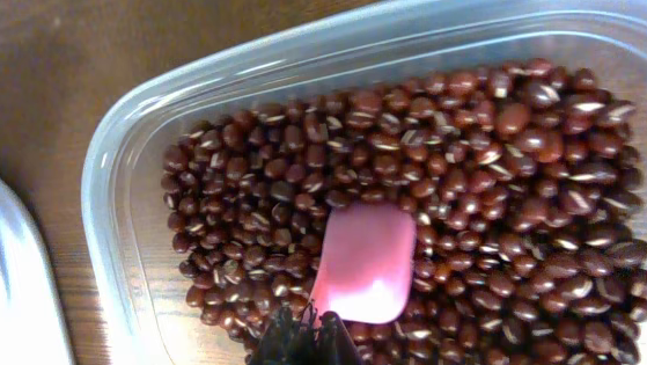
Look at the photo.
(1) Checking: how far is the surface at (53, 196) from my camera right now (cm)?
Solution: 22.1 centimetres.
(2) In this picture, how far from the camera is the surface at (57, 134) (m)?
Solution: 0.213 metres.
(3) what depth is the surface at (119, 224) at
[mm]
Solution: 207 millimetres.
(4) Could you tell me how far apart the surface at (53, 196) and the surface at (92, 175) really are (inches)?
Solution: 1.5 inches.
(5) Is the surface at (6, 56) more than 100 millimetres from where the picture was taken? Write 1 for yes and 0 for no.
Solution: 1
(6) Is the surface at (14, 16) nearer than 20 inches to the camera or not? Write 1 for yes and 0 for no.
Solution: 1
